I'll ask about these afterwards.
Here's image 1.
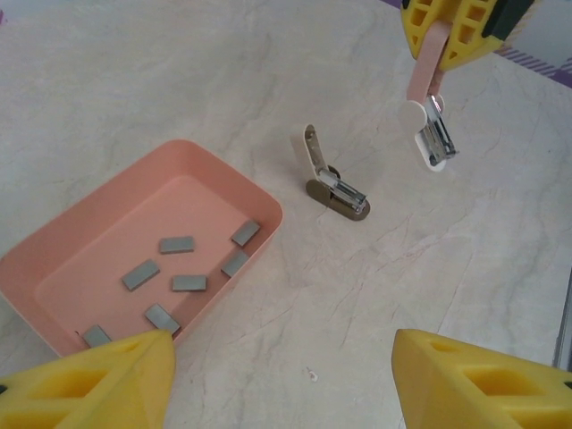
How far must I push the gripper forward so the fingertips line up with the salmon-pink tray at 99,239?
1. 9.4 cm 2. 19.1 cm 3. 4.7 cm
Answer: 2.
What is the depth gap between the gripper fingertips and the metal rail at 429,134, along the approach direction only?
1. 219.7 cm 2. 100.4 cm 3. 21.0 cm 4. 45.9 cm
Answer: 3.
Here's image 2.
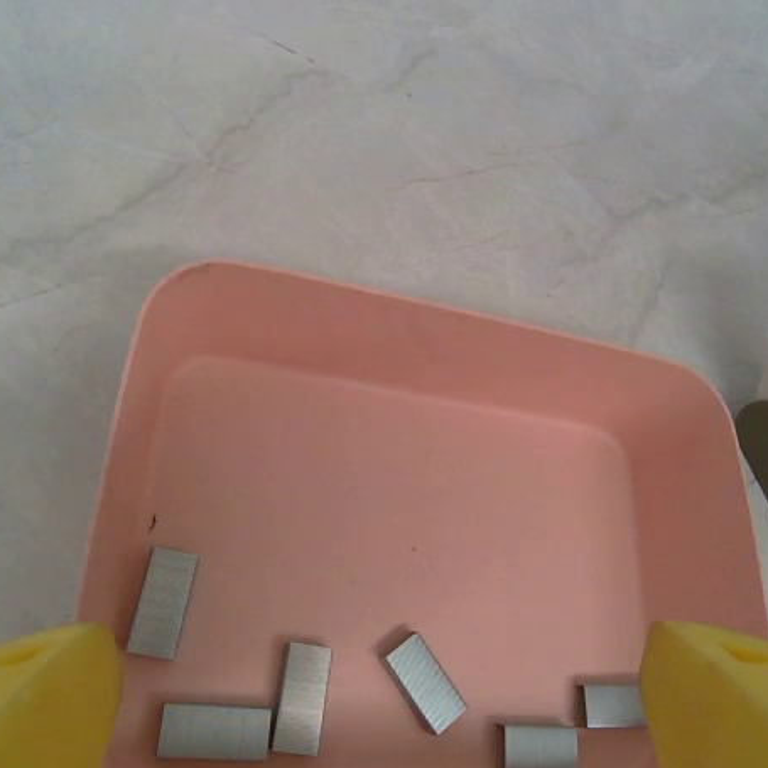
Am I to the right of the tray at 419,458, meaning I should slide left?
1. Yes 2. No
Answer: 2.
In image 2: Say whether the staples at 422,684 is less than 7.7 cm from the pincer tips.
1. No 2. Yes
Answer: 1.
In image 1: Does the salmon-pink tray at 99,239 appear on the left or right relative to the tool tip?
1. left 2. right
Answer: 1.
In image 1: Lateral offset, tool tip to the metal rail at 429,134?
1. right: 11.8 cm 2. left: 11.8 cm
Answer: 1.
